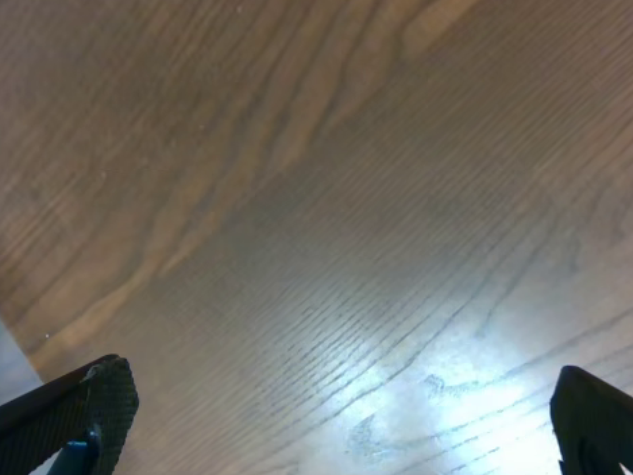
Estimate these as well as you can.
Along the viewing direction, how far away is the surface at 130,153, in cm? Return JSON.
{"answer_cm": 30.2}
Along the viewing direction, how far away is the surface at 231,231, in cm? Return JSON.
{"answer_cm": 30.8}
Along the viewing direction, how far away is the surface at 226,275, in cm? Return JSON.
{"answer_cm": 31.6}
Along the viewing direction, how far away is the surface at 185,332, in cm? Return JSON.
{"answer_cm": 33.0}
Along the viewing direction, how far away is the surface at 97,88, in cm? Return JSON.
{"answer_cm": 29.4}
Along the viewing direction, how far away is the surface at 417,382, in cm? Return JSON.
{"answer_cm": 32.0}
